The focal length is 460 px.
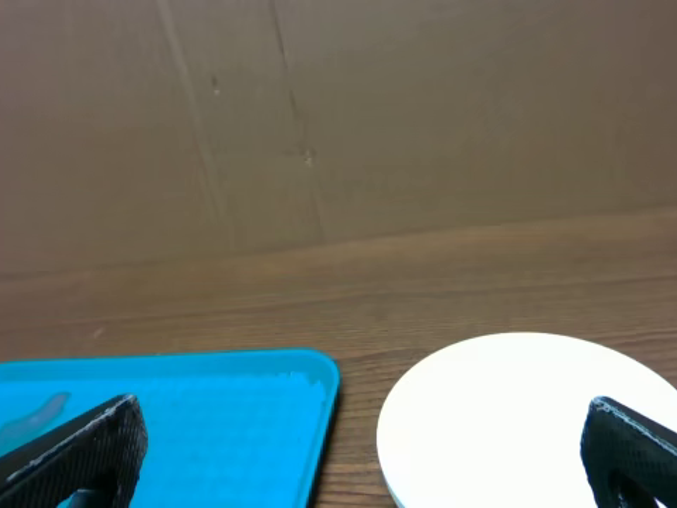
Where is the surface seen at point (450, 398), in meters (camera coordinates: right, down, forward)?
(0.080, 0.103, 0.323)

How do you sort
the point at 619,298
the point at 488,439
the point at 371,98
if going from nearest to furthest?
the point at 488,439 < the point at 619,298 < the point at 371,98

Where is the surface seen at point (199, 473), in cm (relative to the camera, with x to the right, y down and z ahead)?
(-9.6, 15.3, 32.2)

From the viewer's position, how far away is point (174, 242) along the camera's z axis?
0.70 metres

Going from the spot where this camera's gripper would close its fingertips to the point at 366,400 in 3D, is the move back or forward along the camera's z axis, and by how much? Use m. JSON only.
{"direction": "forward", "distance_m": 0.258}

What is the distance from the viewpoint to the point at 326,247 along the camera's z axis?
626 mm

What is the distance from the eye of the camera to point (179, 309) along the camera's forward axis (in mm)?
555

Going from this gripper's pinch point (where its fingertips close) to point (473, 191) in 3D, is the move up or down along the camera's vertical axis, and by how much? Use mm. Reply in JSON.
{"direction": "up", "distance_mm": 114}

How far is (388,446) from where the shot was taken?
28.2 cm

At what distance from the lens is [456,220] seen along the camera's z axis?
23.40 inches

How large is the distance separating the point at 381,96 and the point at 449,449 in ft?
1.36

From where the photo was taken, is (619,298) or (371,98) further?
(371,98)

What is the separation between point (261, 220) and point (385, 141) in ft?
0.69

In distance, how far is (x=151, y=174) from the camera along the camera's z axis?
0.67m

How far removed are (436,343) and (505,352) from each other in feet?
0.23

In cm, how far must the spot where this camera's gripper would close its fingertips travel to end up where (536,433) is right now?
24.1

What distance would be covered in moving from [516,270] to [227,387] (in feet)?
1.01

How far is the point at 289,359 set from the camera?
1.319 feet

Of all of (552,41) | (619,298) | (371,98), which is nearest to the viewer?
(619,298)

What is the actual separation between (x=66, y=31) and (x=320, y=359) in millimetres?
552

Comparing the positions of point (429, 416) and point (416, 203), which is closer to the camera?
point (429, 416)

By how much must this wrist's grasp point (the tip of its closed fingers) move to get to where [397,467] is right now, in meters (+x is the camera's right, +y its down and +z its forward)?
(0.031, 0.094, 0.177)

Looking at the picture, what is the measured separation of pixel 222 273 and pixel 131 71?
290mm

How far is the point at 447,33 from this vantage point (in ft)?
1.67

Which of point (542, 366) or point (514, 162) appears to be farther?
point (514, 162)

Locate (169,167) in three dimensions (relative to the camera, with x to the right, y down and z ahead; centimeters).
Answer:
(-23.7, -12.3, 65.7)

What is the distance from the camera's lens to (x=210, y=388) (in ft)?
1.33
